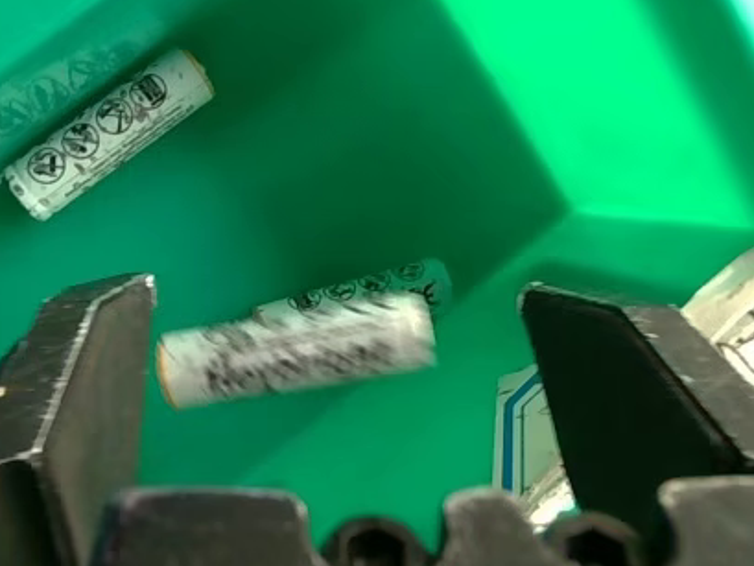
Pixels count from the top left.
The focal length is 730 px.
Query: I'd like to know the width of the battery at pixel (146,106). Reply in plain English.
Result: I'd say 0.015 m.
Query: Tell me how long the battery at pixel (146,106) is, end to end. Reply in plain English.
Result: It measures roughly 0.055 m.
